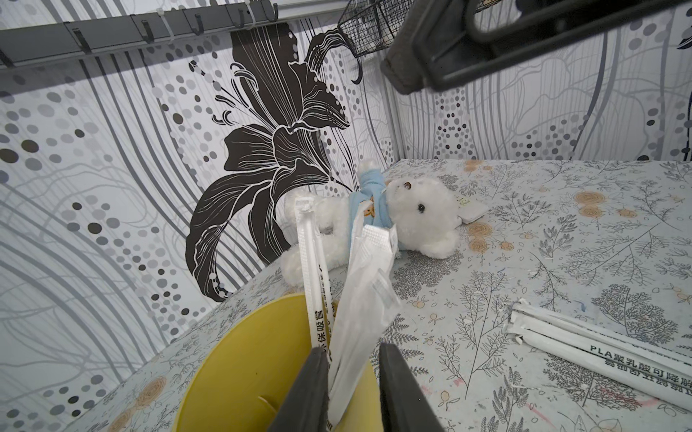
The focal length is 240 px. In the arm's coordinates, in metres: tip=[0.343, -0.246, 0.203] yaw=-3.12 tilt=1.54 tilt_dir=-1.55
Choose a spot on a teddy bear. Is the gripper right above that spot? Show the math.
Teddy bear: pixel (418, 212)
Where the gripper would land: (352, 360)
Gap right in the picture ≈ 0.079 m
Gap up in the picture ≈ 0.269 m
Picture right, in the arm's axes = (cos(yaw), sin(yaw)) = (cos(-3.12), sin(-3.12)) = (-1.000, -0.022)
Picture up, in the arm's axes = (-sin(yaw), cos(yaw)) = (0.022, -1.000)
Move = gap right * picture right + gap up * picture up = 0.079 * (-1.000, -0.022) + 0.269 * (0.022, -1.000) = (-0.073, -0.271) m
Target = tip + move = (0.343, -0.246) + (-0.073, -0.271) = (0.270, -0.517) m
Length of the move = sqrt((-0.073)^2 + (-0.271)^2) = 0.281 m
Lined up (within 0.02 m)? 0.281 >= 0.02, so no
